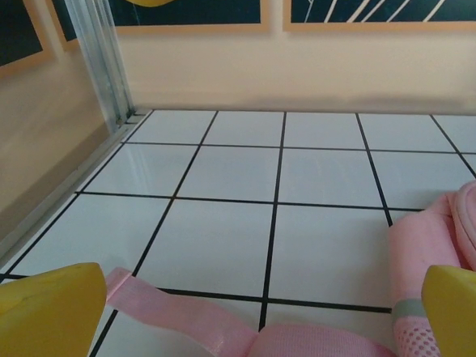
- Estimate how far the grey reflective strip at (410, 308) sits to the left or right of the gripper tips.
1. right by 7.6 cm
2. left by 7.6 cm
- 1. right by 7.6 cm
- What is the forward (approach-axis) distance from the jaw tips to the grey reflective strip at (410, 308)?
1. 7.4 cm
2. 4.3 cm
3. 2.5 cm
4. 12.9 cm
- 2. 4.3 cm
